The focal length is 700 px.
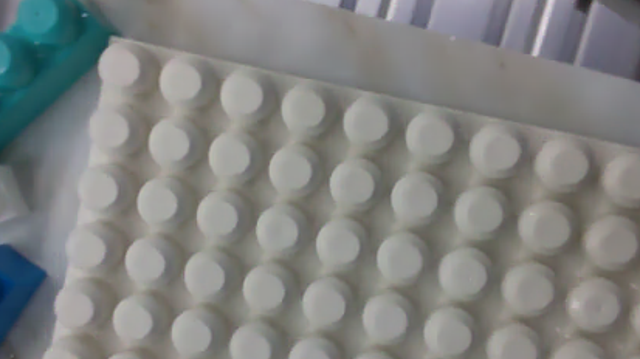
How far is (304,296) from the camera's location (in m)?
0.36

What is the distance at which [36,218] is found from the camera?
39.6cm

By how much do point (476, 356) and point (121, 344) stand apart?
184 millimetres

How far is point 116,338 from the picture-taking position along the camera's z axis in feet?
1.19

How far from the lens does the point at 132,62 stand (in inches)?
13.68

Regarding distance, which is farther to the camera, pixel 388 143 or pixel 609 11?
pixel 609 11

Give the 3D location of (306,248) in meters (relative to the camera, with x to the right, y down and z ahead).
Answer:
(-0.007, 0.035, 0.358)

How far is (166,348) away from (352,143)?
0.14m

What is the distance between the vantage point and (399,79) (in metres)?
0.38

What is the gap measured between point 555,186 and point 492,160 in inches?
1.31

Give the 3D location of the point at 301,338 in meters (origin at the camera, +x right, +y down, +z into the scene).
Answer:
(-0.010, 0.082, 0.360)

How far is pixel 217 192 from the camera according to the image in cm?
35.3

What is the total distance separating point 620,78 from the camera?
0.38 metres

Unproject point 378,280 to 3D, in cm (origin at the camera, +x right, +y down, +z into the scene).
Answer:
(3.0, 5.2, 35.8)

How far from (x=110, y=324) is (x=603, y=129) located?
28.0cm

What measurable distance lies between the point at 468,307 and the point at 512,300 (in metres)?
0.02

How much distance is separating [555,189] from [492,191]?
30mm

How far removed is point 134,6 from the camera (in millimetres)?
388

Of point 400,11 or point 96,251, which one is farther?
point 400,11

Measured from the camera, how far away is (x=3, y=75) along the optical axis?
337 mm
